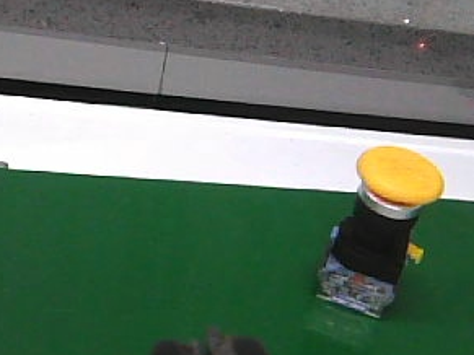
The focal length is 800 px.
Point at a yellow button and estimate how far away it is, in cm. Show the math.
Pixel: (396, 175)
Opposite edges: (357, 165), (444, 187)
Size in the image = sqrt((444 - 357)^2 + (187 - 165)^2) = 90 px
Physical size ≈ 3.8 cm
Depth = focal length * physical size / size in the image = 800 * 3.8 / 90 = 33.8 cm
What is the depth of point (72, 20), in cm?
56.5
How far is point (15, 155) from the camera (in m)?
0.543
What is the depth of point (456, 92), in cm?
63.3
